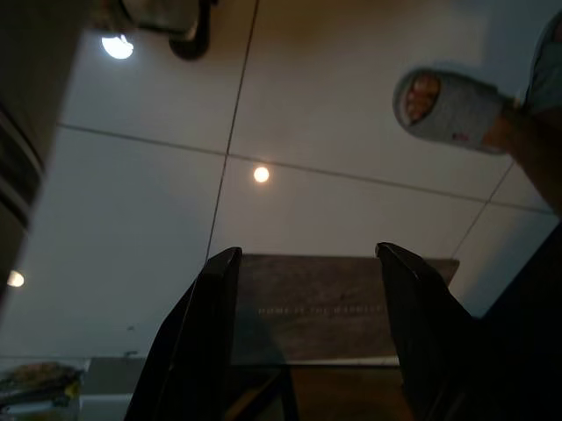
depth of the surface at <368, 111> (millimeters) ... 584
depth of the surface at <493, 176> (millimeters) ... 706
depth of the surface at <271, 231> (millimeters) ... 694
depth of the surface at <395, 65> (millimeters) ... 552
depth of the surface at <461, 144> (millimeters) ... 612
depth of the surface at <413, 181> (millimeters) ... 675
